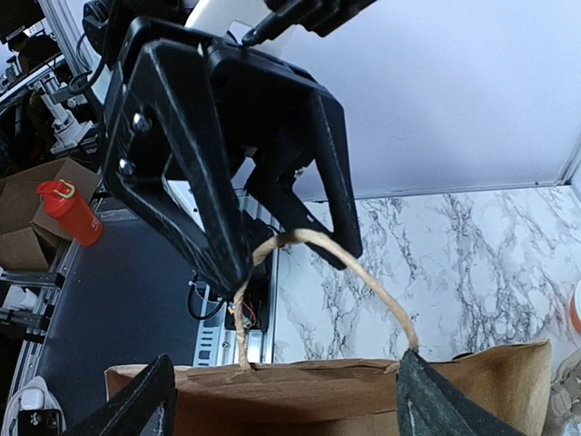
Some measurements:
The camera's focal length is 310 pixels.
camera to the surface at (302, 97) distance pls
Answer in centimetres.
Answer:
Somewhere near 14.4 centimetres.
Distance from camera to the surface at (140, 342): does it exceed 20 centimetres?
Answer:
yes
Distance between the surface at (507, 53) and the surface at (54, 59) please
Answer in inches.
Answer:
Best guess: 36.3 inches.
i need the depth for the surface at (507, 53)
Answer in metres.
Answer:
It's about 0.391 metres away.
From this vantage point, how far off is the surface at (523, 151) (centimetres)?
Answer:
About 53.9 centimetres from the camera.
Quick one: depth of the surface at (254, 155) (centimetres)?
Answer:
Depth: 17.2 centimetres.
